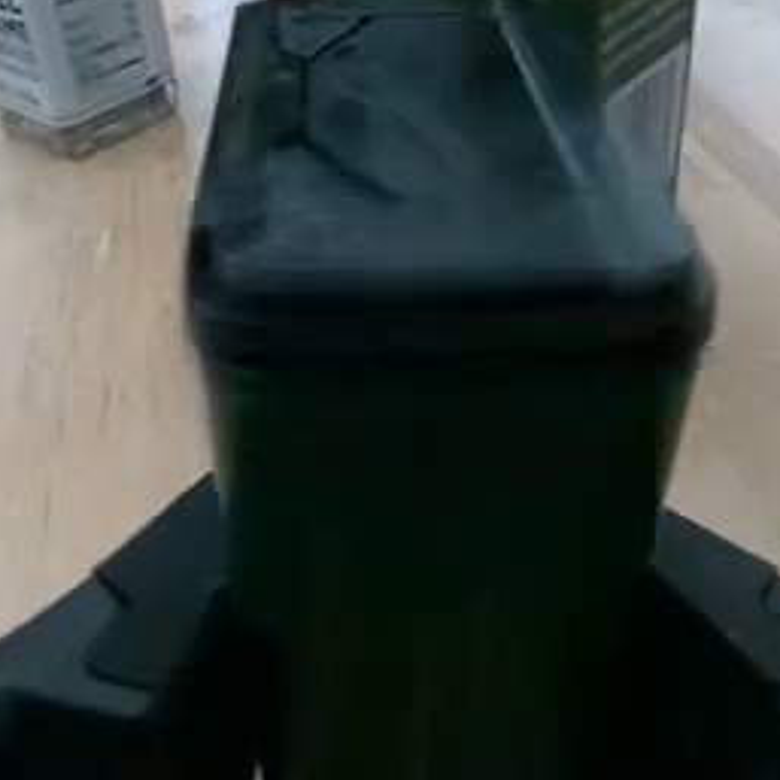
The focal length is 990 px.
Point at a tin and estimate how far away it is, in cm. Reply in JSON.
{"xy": [444, 305], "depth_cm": 5.4}
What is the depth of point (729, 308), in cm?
18.4
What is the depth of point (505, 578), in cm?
6.4
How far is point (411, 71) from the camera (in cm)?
7.9
